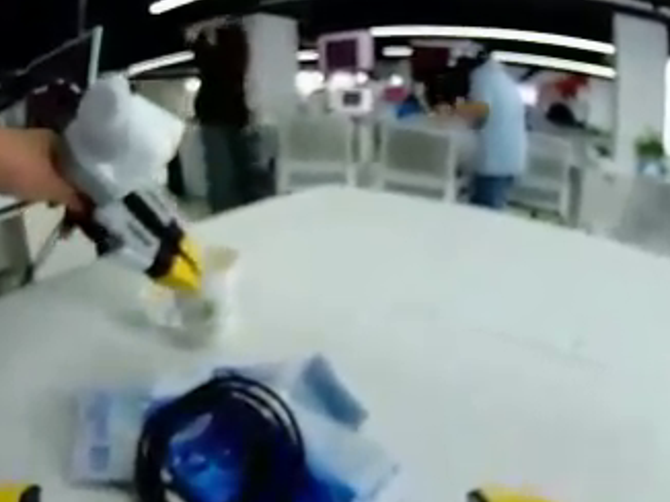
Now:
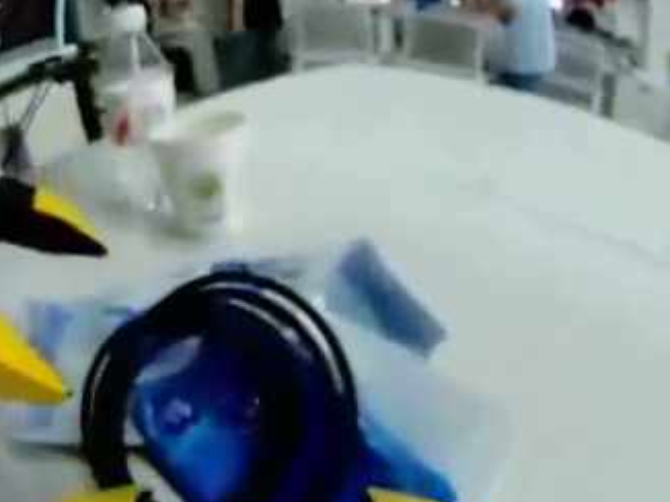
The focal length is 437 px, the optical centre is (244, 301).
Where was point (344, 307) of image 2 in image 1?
[302, 398]
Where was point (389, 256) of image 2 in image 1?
[337, 365]
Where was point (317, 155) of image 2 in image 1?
[292, 281]
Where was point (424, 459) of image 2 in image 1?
[345, 485]
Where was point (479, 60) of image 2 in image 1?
[452, 168]
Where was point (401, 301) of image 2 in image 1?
[341, 394]
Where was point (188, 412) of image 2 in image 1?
[202, 460]
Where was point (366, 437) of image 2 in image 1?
[311, 472]
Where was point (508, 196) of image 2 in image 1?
[441, 312]
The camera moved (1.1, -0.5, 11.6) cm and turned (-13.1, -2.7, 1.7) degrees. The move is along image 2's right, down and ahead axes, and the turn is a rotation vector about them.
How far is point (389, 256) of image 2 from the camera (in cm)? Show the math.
Match in image 1: (337, 365)
Lens distortion: small
With the camera's turn undone = (337, 365) rotated by (13.1, 2.7, -1.7) degrees = (359, 262)
Parallax in x = 359 - 389 = -30 px
Pixels from centre = 359 - 244 = 115 px
Depth = (focal length · move right - pixels from centre · move ahead) / parallax = (437 · 1.1 - 115 · 11.6) / (-30) = (480.7 - 1334) / (-30) = -853.3 / (-30) = 28.4 cm
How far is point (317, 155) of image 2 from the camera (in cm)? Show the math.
Match in image 1: (292, 281)
Lens distortion: too large to triangulate
Depth by eye ≈ 43.6 cm
